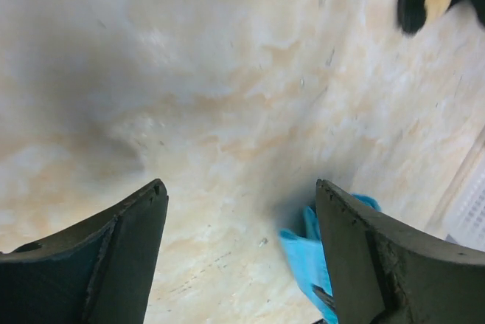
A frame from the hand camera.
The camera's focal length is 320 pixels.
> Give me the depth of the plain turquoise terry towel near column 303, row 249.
9.6 inches
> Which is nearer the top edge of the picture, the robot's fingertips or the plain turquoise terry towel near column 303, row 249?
the robot's fingertips
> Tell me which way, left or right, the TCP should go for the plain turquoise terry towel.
right
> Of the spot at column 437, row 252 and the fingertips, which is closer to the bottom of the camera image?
the spot at column 437, row 252
